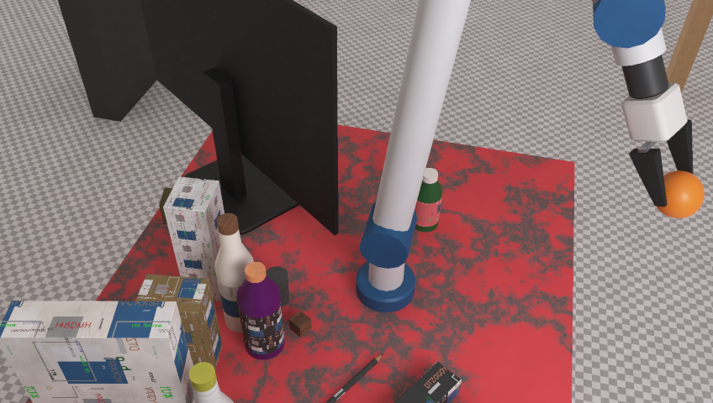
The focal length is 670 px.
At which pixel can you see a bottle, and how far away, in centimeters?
(230, 268), 101.2 centimeters

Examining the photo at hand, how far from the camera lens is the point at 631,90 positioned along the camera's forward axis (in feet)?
2.767

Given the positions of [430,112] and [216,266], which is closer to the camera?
[430,112]

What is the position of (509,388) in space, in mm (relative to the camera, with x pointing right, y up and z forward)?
(237, -290, 1040)

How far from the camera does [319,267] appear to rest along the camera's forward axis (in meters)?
1.220

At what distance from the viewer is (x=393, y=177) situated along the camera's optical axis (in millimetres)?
967

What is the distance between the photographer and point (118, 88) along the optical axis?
107.67 inches

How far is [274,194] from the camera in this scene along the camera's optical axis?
4.430ft

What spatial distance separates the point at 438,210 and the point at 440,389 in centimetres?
38.0

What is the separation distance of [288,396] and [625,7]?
28.05 inches

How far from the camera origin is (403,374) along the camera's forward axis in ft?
3.466

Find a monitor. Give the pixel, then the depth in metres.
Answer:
(256, 100), 1.125 metres

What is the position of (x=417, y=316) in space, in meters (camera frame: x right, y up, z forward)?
(0.104, -0.197, 1.140)

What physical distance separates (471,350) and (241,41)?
0.623m

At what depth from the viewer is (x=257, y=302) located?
3.230 ft

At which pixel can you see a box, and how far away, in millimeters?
[195, 227], 1039 millimeters

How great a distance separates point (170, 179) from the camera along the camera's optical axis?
2537 millimetres

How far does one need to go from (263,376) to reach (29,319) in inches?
15.30

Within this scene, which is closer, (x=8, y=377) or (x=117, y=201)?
(x=8, y=377)

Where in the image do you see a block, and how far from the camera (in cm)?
[300,324], 109.3 cm

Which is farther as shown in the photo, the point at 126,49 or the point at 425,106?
the point at 126,49
